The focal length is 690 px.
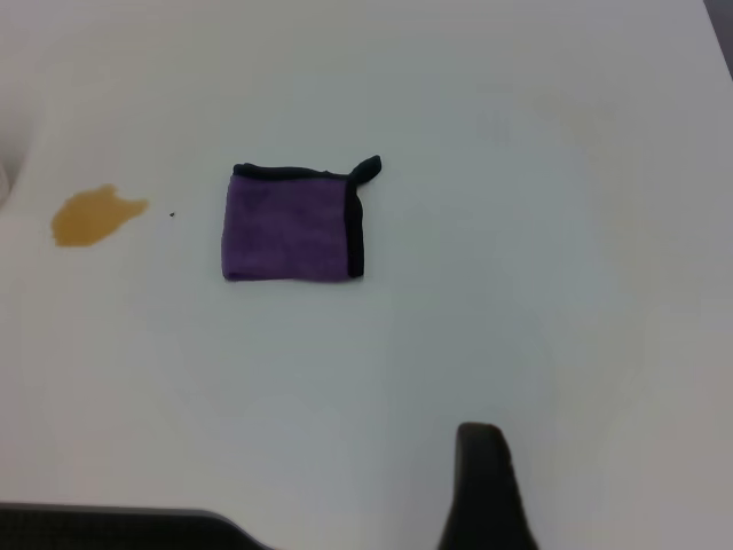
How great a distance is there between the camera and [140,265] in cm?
56.3

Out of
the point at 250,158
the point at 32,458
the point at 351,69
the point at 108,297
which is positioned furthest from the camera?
the point at 351,69

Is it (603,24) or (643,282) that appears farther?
(603,24)

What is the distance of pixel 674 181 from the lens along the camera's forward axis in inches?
23.86

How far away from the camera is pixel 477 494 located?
99mm

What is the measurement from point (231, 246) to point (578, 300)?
0.276 meters

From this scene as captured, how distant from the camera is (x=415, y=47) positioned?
0.701 m

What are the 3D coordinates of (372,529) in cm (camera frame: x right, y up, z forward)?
(0.8, -16.1, 45.2)

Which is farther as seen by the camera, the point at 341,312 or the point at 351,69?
the point at 351,69

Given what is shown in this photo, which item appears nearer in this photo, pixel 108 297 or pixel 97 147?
pixel 108 297

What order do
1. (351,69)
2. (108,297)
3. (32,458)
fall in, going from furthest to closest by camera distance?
(351,69)
(108,297)
(32,458)

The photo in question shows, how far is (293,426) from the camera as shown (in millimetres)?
490

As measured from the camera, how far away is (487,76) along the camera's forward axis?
2.225 feet

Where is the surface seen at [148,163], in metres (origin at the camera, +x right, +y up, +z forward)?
(-0.188, 0.104, 0.621)

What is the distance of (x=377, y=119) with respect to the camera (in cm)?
64.9

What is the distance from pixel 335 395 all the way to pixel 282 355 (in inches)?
2.02

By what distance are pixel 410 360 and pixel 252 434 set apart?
4.96 inches

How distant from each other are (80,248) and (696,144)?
54.0 centimetres

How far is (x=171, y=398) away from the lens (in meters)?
0.502

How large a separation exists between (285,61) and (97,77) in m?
0.181

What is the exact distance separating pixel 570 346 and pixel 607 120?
0.795ft

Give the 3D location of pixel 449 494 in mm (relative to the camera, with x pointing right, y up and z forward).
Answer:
(59, -142, 464)

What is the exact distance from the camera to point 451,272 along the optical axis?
558 mm
